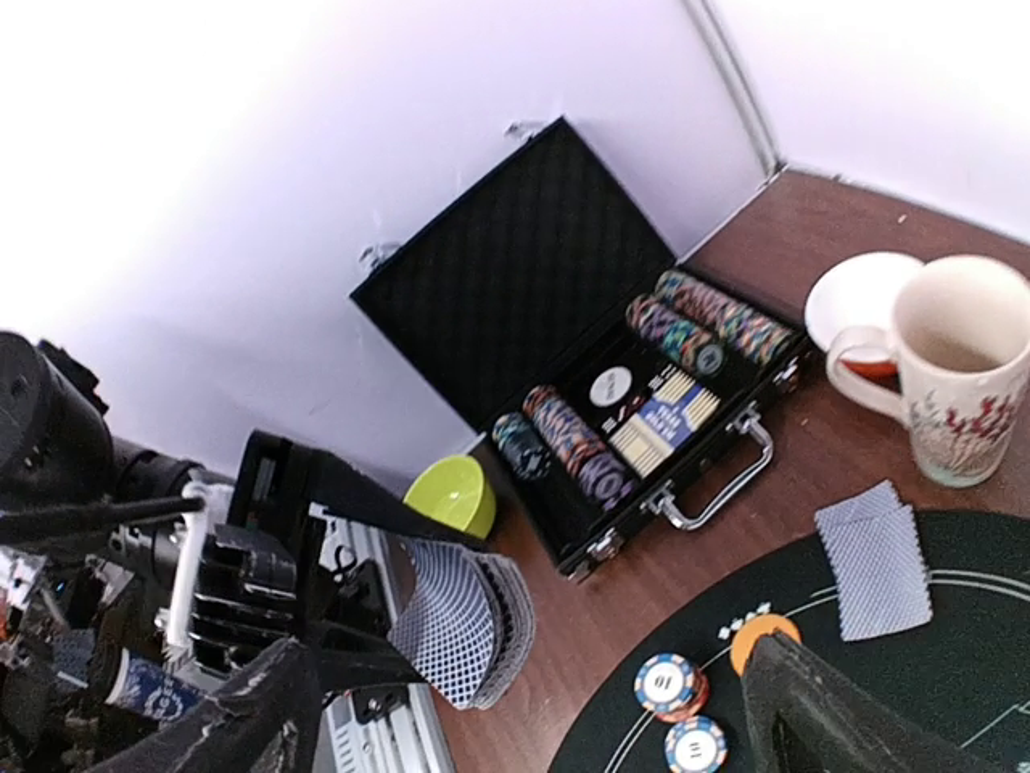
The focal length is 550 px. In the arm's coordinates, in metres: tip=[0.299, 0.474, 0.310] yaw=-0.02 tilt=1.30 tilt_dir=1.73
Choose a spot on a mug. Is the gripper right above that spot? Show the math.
Mug: at (956, 337)
Where the gripper would land: (787, 762)
Gap right in the image ≈ 0.197 m
Gap up in the image ≈ 0.186 m
Image right, in the arm's axes = (cos(yaw), sin(yaw)) = (cos(-0.02), sin(-0.02)) = (1.000, -0.020)
Image up, in the arm's axes = (-sin(yaw), cos(yaw)) = (0.020, 1.000)
Move = gap right · image right + gap up · image up = 0.197 · (1.000, -0.020) + 0.186 · (0.020, 1.000) = (0.201, 0.182) m
Target = tip + move = (0.299, 0.474) + (0.201, 0.182) = (0.500, 0.656) m
Length of the move = √(0.201² + 0.182²) = 0.271 m
Lined up (within 0.02 m)? 0.271 ≥ 0.02, so no
